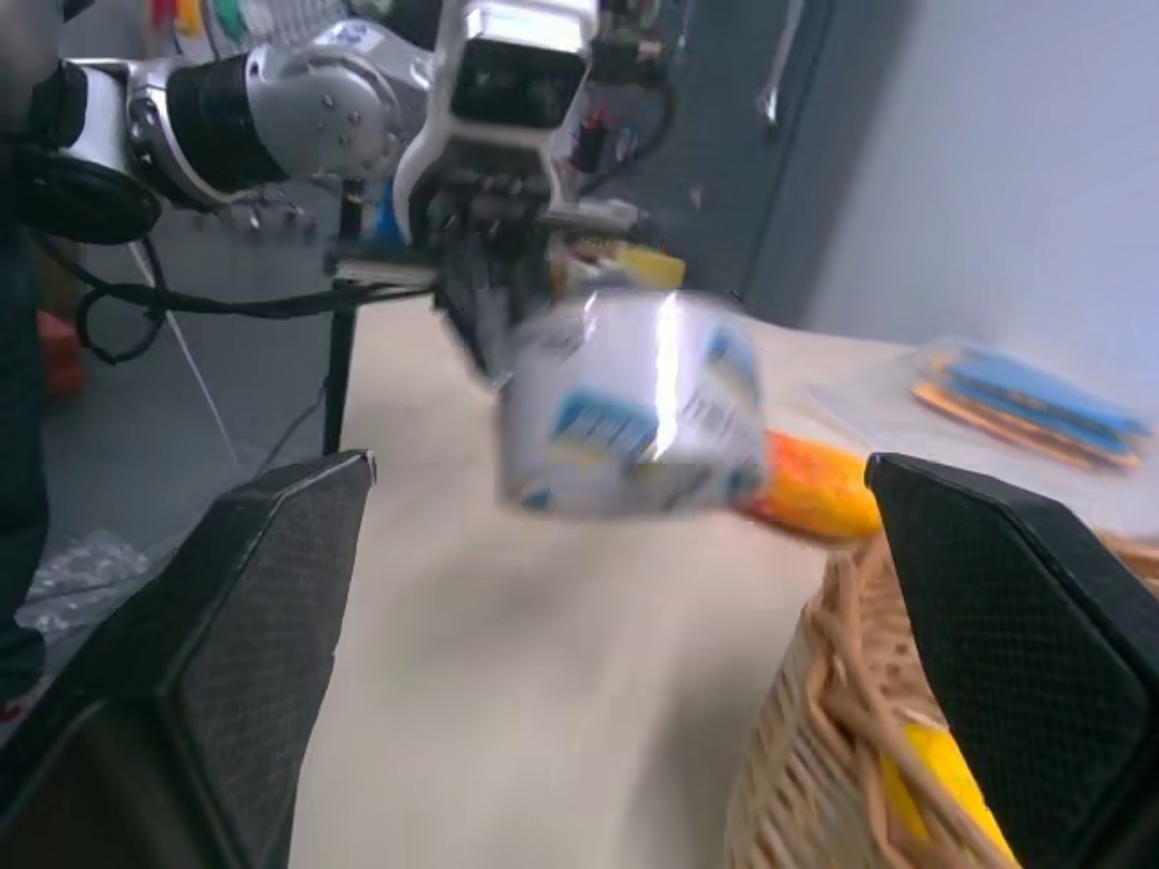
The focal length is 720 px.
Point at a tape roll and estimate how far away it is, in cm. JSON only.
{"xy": [629, 402], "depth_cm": 18.4}
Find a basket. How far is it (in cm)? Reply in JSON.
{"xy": [806, 806], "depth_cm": 16.9}
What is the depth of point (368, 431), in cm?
41.3
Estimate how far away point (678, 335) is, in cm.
19.4
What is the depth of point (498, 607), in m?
0.307
